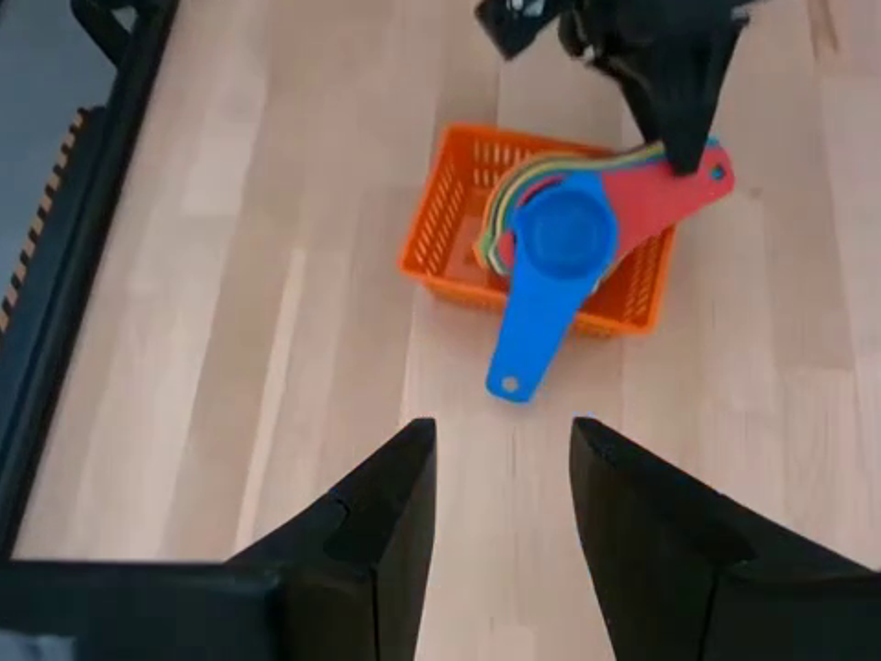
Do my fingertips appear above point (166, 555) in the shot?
Yes.
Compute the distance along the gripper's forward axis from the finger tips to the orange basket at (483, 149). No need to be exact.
About 0.31 m along the axis.
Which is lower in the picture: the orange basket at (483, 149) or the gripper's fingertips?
In the picture, the gripper's fingertips appear lower than the orange basket at (483, 149).
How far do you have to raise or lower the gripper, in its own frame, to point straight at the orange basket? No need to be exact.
0.04 m up in the wrist view.
